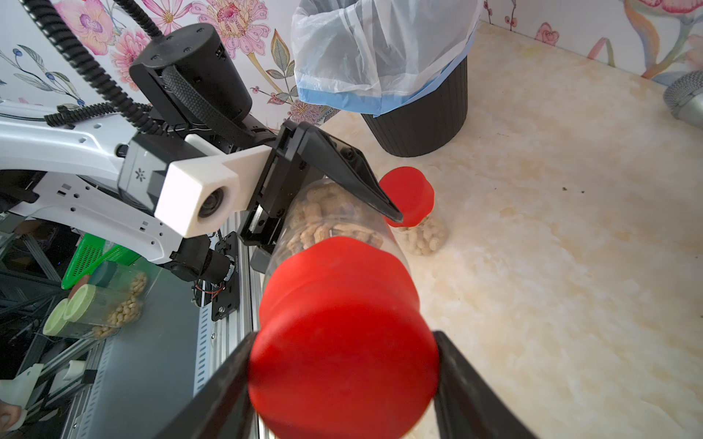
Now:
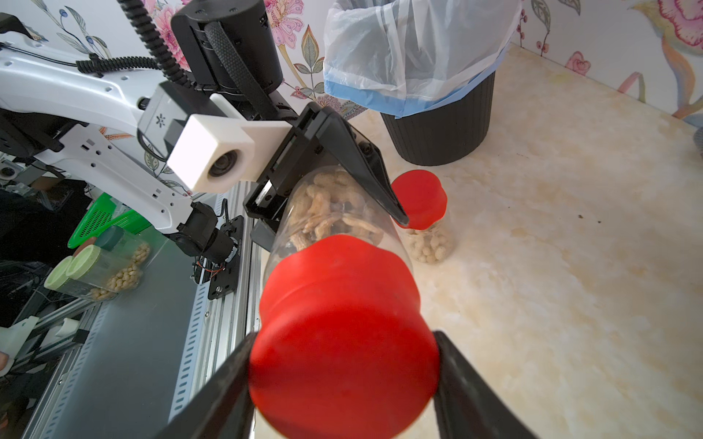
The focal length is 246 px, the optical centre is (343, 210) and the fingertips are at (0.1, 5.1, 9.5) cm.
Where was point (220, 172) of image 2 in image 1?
[209, 212]
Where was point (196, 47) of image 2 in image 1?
[159, 91]
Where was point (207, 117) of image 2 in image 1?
[186, 161]
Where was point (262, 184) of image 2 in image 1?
[253, 211]
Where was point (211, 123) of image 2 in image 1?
[191, 167]
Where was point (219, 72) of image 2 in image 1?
[186, 112]
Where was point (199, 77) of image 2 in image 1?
[169, 118]
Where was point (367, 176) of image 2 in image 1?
[355, 182]
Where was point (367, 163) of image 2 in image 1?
[352, 169]
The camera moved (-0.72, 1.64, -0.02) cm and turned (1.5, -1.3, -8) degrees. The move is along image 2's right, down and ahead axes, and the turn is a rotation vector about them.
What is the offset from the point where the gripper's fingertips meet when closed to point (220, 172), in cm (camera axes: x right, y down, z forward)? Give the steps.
Match in image 1: (209, 212)
Lens distortion: small, but non-square pixels can throw off triangulation
Estimated depth ≈ 12.5 cm
Right of the camera = (x − centre x) × depth ÷ focal length = (220 − 343) × 12.5 ÷ 246 = -6.2 cm
Down from the camera = (y − centre y) × depth ÷ focal length = (172 − 210) × 12.5 ÷ 246 = -1.9 cm
Offset = (right, down, depth) − fingertips = (-6.2, -1.9, 12.5) − (0.1, 5.1, 9.5) = (-6.3, -7.0, 3.0) cm
If I closed now, would that point be between the fingertips? no
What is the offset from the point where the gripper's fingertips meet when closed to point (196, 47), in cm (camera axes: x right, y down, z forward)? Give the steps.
Match in image 1: (159, 91)
Lens distortion: small, but non-square pixels can throw off triangulation
Estimated depth ≈ 17.3 cm
Right of the camera ≈ -10.4 cm
Down from the camera ≈ -10.7 cm
Offset = (right, down, depth) − fingertips = (-10.4, -10.7, 17.3) − (0.1, 5.1, 9.5) = (-10.5, -15.8, 7.8) cm
If I closed now, would that point be between the fingertips? no
